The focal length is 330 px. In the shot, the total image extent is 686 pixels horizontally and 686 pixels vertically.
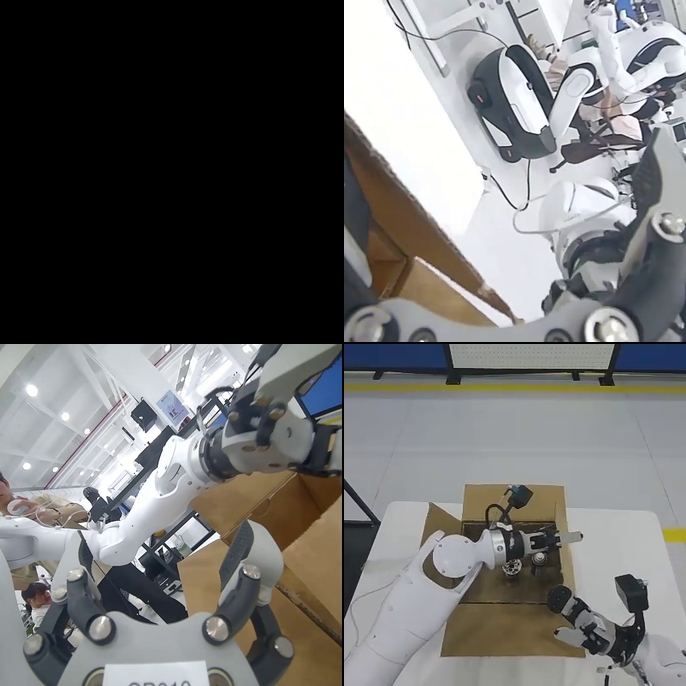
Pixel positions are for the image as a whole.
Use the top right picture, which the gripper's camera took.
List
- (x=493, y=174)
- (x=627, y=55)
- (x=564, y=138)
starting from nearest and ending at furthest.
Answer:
(x=627, y=55) < (x=493, y=174) < (x=564, y=138)

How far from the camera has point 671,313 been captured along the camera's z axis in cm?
7.4

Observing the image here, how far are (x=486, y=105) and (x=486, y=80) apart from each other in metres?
0.147

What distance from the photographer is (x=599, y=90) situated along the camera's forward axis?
194.0 centimetres

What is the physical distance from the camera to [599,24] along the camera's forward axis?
158.4 centimetres

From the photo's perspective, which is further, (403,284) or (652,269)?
(403,284)

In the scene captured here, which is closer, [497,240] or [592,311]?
[592,311]

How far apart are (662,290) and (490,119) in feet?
6.066

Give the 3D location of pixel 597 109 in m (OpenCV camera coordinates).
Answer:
(0.576, -0.424, 2.268)

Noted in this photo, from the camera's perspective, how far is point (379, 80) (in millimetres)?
467

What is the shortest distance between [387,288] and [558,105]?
1837mm

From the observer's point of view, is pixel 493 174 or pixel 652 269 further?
pixel 493 174

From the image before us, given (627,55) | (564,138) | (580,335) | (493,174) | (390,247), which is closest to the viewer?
(580,335)

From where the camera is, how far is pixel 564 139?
8.564ft

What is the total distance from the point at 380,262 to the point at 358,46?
33.3 cm

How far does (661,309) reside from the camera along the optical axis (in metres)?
0.072

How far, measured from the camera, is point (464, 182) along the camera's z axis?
637 mm

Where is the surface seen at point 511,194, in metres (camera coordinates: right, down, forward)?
(-0.017, 0.143, 2.112)

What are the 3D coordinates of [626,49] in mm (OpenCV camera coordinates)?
(587, -634, 1665)

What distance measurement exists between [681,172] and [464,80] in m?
1.846

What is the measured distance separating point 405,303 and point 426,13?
1873mm

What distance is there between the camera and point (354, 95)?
1.385 ft

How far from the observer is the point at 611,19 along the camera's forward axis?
158.3 centimetres
